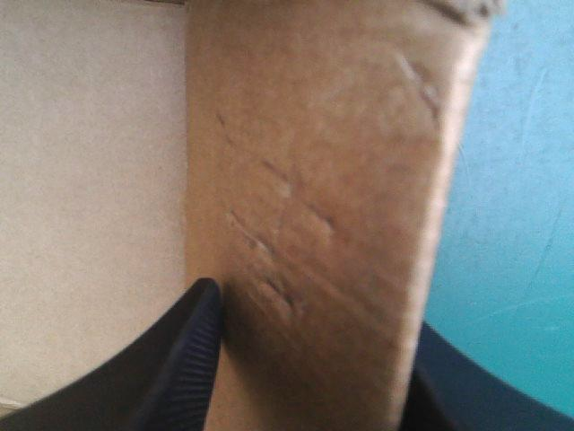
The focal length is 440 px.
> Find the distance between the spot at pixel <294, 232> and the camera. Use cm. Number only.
8.7
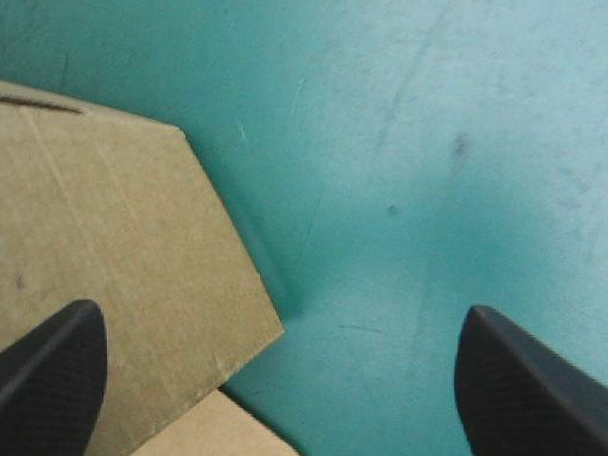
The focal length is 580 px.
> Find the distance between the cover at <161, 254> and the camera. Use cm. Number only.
19.6
